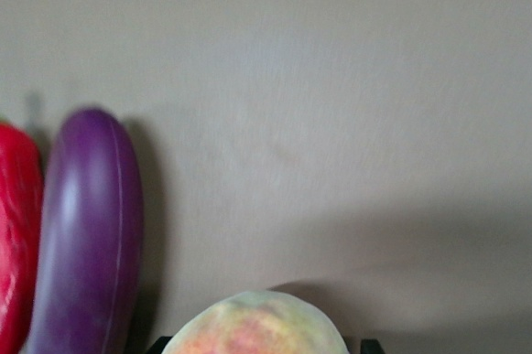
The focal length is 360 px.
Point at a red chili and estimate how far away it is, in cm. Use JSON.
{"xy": [15, 256], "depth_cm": 17.2}
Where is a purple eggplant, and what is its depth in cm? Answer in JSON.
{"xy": [88, 265], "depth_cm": 14.7}
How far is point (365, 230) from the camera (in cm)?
15.5
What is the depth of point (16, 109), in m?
0.19
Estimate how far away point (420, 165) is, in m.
0.15
